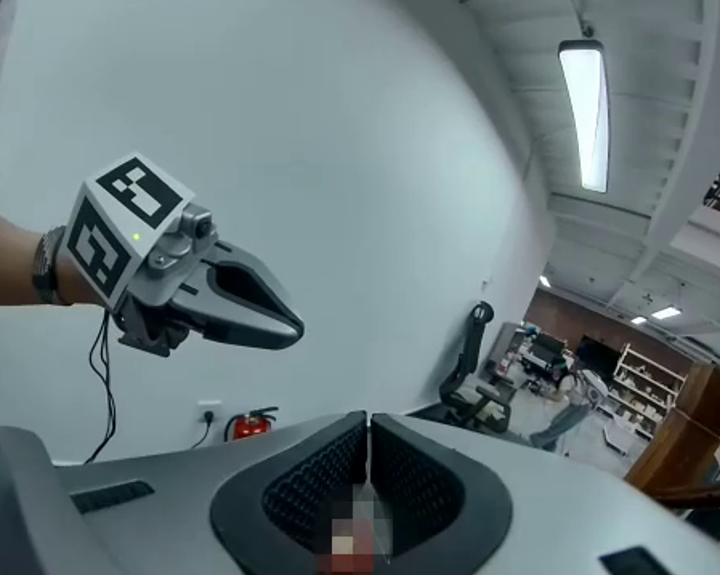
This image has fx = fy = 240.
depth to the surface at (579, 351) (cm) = 471.2
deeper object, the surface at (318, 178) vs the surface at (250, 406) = surface at (250, 406)
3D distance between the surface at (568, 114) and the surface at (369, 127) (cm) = 149.1
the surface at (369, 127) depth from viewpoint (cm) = 78.3
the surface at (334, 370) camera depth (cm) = 112.6
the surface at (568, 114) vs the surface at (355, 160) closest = surface at (355, 160)
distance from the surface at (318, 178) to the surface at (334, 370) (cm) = 84.3
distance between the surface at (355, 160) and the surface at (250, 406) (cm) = 103.6
